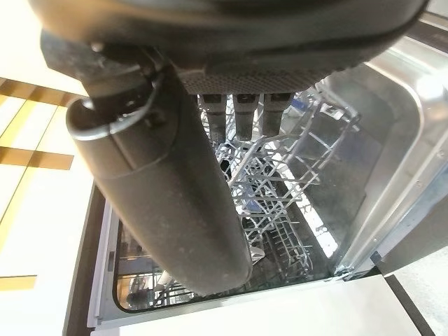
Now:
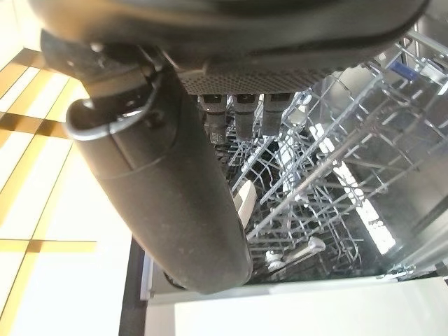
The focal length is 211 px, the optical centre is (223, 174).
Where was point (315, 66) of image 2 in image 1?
on the gripper
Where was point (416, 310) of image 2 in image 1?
[357, 307]
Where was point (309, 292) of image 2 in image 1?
[258, 301]
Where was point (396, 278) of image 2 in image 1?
[342, 279]
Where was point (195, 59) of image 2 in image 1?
on the gripper
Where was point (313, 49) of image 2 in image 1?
on the gripper
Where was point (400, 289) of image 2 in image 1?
[342, 289]
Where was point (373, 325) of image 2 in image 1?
[317, 325]
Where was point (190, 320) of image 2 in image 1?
out of view
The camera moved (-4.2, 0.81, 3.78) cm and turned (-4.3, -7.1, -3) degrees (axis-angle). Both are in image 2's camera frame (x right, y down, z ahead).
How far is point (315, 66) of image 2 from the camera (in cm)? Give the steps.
In image 1: it moves with the camera, so can't triangulate
Estimated depth ≈ 5.8 cm
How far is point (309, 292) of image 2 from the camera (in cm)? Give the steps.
In image 1: (258, 301)
Lens distortion: small
With the camera's turn undone = (258, 301) rotated by (4.3, 7.1, 3) degrees = (277, 286)
Disparity in x = 277 - 309 = -32 px
Pixels from centre = 277 - 223 = 54 px
Depth = (focal length × move right - pixels from centre × move ahead) / disparity = (211 × (-4.2) - 54 × 3.78) / (-32) = (-886.2 - 204.12) / (-32) = -1090.32 / (-32) = 34.1 cm
